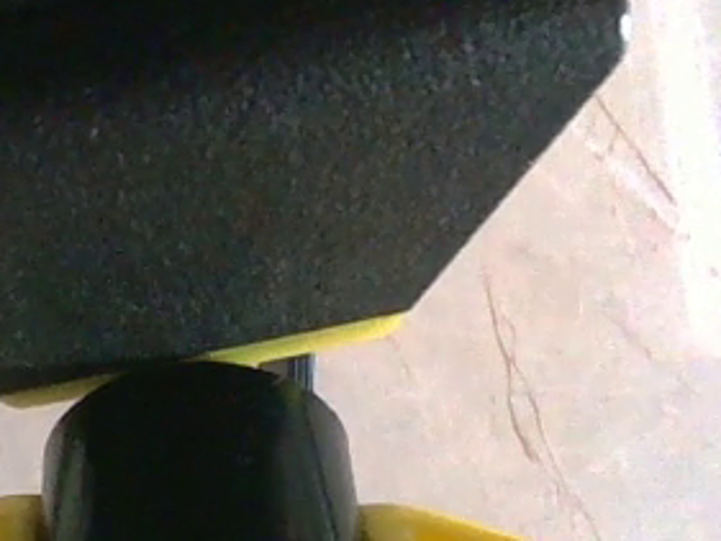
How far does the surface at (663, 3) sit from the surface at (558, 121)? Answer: 99 millimetres
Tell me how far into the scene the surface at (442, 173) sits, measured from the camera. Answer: 67 millimetres
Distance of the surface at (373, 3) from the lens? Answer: 55 millimetres
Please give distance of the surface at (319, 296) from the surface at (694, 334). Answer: 109 millimetres
